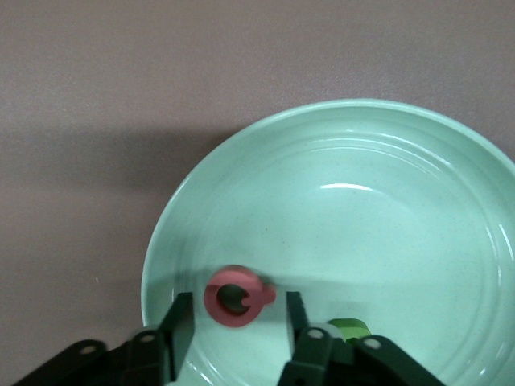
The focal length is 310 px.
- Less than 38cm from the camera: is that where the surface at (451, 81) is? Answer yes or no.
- Yes.
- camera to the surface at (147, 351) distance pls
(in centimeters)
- About 10.6cm.
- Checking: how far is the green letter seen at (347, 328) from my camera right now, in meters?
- 0.164m or so.
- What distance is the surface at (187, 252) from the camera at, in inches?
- Depth: 6.3in.
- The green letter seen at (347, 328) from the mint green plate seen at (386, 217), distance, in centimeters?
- Roughly 6.2cm in a straight line.
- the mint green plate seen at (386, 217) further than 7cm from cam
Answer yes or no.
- Yes.
